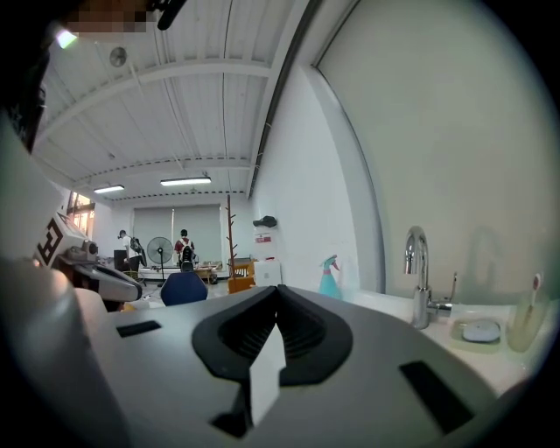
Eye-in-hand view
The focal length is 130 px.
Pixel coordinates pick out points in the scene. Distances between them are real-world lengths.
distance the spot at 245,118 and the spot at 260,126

~0.32 m

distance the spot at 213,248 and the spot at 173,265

~1.65 m

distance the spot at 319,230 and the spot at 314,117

~0.71 m

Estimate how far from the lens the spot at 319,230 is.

~0.73 m

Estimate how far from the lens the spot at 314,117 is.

~0.70 m

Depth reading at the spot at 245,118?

~1.74 m

